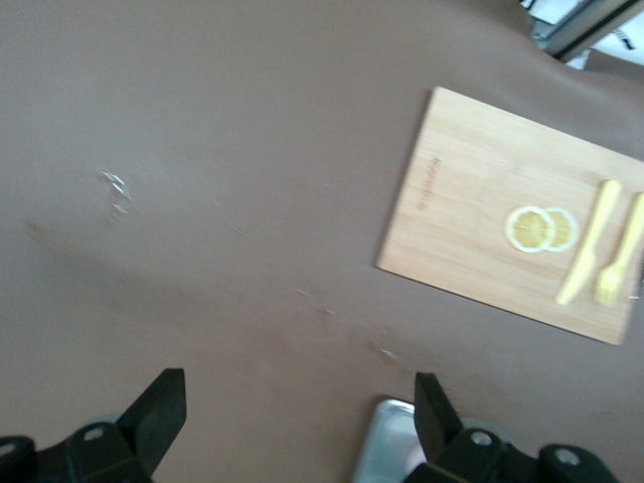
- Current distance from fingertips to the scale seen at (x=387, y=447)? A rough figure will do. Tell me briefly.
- Estimated at 347 mm.
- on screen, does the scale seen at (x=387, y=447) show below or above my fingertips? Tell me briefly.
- The scale seen at (x=387, y=447) appears below the fingertips in the picture.
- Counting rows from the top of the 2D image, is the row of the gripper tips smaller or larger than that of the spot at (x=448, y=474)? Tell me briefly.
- The row number is smaller for the gripper tips.
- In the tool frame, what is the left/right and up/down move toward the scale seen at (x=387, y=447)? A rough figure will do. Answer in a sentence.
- Move 83 mm to the right and 198 mm down.
